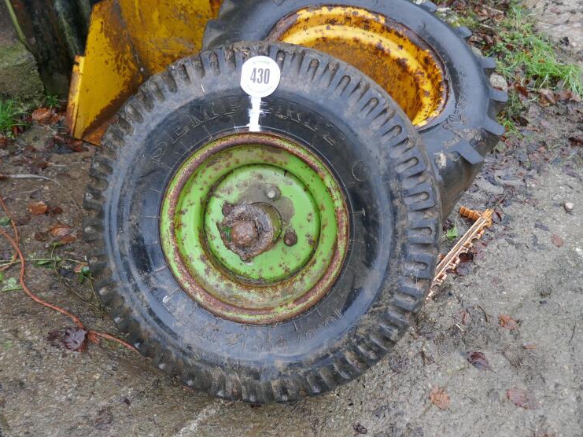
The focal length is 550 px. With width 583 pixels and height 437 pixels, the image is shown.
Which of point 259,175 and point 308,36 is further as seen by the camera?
point 308,36

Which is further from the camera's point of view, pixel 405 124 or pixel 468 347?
pixel 468 347

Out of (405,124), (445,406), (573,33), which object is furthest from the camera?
(573,33)

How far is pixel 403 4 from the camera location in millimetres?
3016

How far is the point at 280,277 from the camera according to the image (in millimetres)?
2343

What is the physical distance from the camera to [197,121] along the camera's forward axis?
2.18m

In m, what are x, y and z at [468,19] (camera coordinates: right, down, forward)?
(1.67, -1.88, 5.22)

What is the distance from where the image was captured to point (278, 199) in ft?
7.60

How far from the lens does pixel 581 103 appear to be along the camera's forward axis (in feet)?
15.1

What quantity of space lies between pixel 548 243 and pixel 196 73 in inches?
94.4

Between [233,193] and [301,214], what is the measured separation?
0.31m

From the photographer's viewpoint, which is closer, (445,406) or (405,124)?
(405,124)

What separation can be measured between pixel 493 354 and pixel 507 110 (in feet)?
7.92

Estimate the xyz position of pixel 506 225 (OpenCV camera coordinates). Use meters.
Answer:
(1.35, 0.05, 3.47)

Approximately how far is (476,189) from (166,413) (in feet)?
8.15

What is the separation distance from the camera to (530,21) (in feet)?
18.2

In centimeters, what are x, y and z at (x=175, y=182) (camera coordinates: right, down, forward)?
(-48, -15, 228)

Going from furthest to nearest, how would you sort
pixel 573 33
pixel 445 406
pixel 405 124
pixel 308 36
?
pixel 573 33
pixel 308 36
pixel 445 406
pixel 405 124

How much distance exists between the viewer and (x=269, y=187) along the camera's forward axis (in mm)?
2307

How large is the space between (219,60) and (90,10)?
6.20 feet

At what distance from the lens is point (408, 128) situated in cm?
208

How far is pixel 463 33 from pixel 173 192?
2.04 metres

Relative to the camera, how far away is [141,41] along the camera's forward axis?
11.8ft
